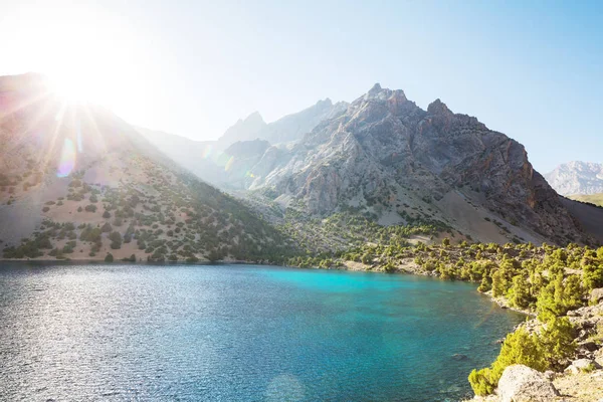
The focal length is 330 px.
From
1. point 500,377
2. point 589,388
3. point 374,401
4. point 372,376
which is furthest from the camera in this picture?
point 372,376

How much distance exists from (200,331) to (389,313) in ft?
108

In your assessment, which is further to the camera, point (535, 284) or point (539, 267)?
point (539, 267)

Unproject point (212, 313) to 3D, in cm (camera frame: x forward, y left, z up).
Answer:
(5356, 1454, -1832)

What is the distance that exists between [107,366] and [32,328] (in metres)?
16.7

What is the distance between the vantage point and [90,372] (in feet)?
98.3

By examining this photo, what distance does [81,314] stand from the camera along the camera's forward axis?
157ft

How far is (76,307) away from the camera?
168ft

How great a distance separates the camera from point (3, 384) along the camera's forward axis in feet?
87.2

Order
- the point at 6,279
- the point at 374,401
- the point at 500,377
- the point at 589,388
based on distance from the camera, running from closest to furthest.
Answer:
the point at 589,388, the point at 500,377, the point at 374,401, the point at 6,279

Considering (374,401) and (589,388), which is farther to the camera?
(374,401)

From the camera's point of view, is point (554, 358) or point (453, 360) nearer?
point (554, 358)

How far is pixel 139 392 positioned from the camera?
26750mm

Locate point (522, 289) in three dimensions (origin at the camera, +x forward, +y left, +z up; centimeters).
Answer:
(6131, -4128, -1665)

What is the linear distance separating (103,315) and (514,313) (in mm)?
67584

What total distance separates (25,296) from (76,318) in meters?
16.2

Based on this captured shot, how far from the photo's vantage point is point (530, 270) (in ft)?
262

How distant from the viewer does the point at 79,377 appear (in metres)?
28.9

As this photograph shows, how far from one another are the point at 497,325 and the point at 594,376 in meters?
32.0

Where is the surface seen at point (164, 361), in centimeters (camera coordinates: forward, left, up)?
(3316, 1388, -1622)

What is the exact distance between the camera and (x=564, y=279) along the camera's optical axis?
59156 millimetres

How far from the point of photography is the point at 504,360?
948 inches

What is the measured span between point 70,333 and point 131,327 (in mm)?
6629
